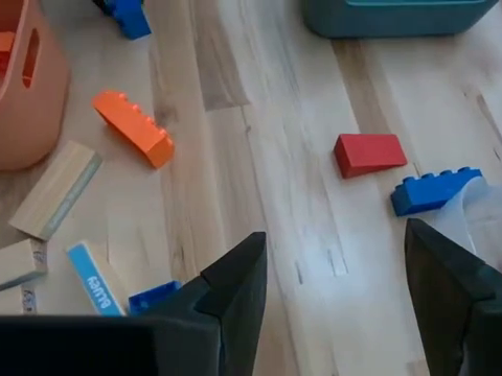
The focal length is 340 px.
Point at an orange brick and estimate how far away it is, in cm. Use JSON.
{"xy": [121, 114], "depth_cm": 26.1}
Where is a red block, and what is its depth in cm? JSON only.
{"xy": [368, 153], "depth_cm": 27.8}
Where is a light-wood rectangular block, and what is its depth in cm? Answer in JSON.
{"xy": [51, 197], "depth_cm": 25.1}
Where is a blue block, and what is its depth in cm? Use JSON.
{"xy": [421, 194], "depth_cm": 25.3}
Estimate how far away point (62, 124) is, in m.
0.289
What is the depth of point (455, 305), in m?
0.076
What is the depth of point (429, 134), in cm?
30.9
